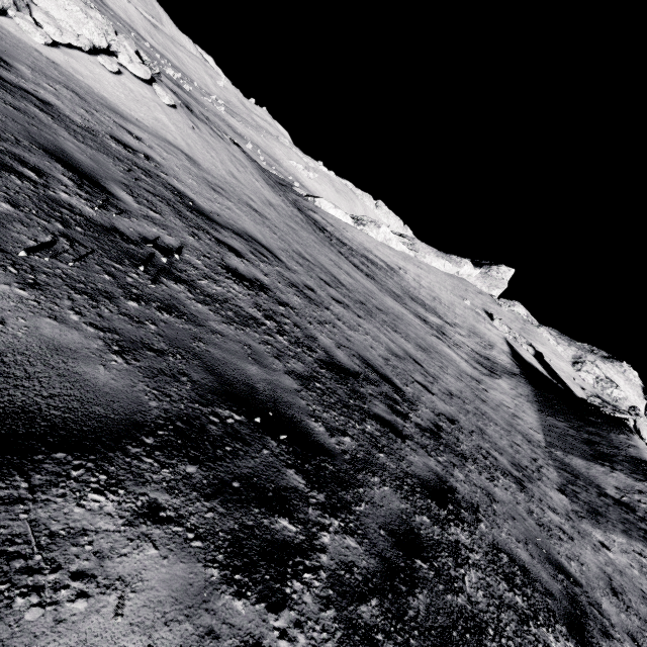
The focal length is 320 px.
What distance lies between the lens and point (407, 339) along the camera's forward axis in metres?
12.0

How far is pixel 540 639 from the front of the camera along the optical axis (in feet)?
9.62

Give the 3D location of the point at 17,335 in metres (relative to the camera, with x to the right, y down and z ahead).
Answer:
(-1.63, 0.06, 1.72)

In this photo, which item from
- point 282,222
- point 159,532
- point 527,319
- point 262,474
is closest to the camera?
point 159,532

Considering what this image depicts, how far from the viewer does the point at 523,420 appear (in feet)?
48.9

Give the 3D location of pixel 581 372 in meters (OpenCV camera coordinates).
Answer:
(30.96, 5.88, 38.78)

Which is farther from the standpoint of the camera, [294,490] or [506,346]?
[506,346]

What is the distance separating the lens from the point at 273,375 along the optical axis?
11.2ft

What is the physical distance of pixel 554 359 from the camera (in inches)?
1490

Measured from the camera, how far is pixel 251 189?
39.5 ft

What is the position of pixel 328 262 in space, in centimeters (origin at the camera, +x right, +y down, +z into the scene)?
(18, -239, 1266)

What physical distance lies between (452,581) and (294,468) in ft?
5.30

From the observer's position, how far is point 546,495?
852 centimetres

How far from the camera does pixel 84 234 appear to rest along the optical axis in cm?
309

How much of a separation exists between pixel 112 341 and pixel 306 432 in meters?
1.71

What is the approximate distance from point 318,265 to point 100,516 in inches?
399

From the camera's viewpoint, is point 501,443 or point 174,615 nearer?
point 174,615

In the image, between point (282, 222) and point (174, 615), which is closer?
point (174, 615)

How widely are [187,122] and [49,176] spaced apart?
9.89 meters

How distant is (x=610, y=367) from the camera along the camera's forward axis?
137 ft

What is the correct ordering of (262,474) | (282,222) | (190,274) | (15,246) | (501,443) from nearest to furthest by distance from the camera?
1. (262,474)
2. (15,246)
3. (190,274)
4. (501,443)
5. (282,222)

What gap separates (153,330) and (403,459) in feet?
10.4

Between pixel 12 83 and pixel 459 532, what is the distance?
8.96m
